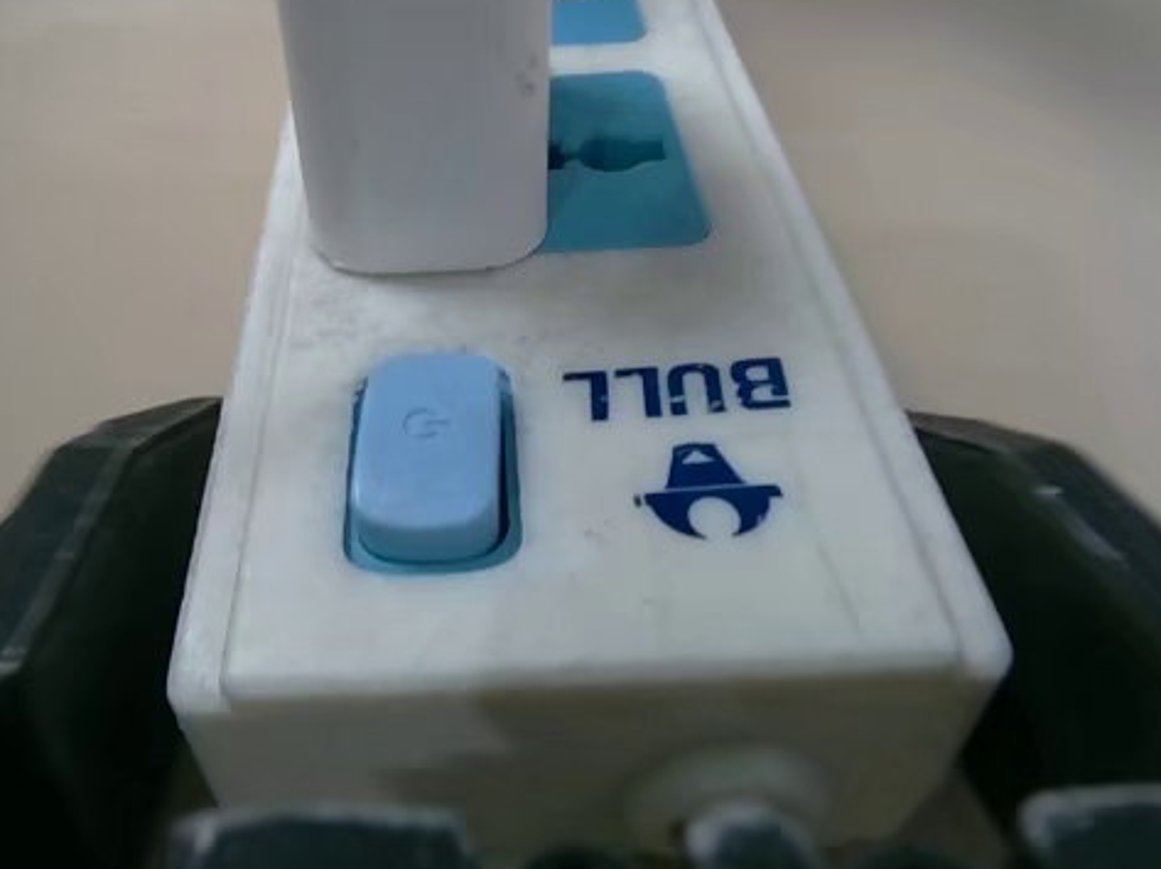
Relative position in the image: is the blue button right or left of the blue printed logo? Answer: left
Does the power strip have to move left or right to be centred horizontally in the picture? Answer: left
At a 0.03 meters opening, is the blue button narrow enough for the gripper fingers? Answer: yes
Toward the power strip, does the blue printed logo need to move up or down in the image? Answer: down
